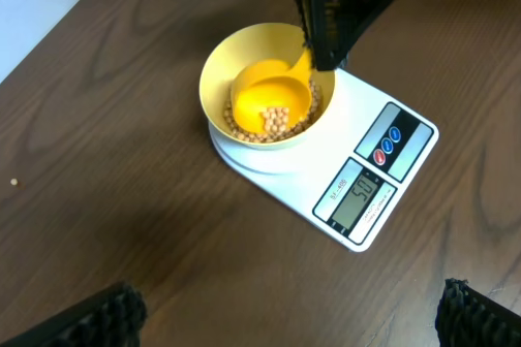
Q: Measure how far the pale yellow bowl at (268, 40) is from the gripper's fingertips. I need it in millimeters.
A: 279
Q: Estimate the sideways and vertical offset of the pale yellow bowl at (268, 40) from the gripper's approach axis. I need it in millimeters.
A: left: 23, up: 57
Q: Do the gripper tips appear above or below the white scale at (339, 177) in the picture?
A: below
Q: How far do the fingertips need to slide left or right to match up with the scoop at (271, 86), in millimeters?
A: left: 17
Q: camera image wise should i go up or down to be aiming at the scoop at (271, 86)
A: up
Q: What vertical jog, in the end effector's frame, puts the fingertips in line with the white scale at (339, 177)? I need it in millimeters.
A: down: 60
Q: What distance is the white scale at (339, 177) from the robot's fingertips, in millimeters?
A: 232
